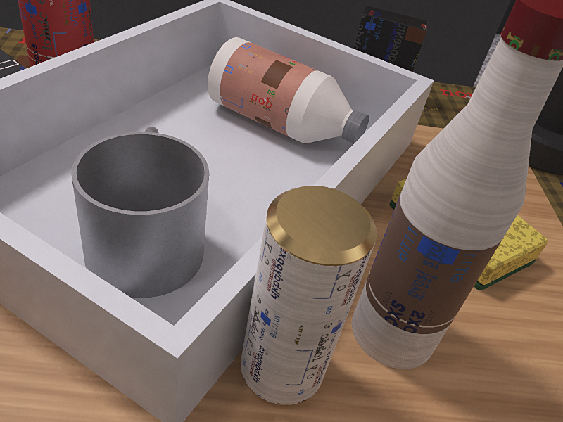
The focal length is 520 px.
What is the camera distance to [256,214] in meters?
0.433

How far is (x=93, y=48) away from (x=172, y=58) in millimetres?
106

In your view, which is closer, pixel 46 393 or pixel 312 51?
pixel 46 393

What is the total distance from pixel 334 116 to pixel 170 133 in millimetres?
157

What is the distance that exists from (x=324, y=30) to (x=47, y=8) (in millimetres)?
559

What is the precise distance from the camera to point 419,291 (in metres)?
0.298

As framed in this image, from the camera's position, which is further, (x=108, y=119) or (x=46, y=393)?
(x=108, y=119)

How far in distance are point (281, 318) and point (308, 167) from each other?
25.3cm

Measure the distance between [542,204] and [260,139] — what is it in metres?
0.283

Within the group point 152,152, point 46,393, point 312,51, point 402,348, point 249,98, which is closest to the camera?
point 46,393

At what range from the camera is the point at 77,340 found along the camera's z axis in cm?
30.1

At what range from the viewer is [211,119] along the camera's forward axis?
0.529m

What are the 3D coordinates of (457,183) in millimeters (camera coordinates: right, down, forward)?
(85, -13, 254)

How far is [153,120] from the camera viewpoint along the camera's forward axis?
1.679ft

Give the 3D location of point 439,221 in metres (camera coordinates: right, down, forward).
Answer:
(0.080, 0.005, 0.266)

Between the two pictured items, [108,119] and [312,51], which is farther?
[312,51]

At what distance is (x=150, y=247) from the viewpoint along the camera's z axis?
324mm

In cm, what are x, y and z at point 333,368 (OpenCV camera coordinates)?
(3.4, 10.2, 34.0)

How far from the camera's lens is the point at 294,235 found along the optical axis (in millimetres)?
233

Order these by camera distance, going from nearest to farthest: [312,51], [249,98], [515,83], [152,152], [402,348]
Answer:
1. [515,83]
2. [402,348]
3. [152,152]
4. [249,98]
5. [312,51]

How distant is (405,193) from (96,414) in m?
0.213

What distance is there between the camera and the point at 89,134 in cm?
48.0

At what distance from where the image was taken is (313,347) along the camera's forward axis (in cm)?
27.2
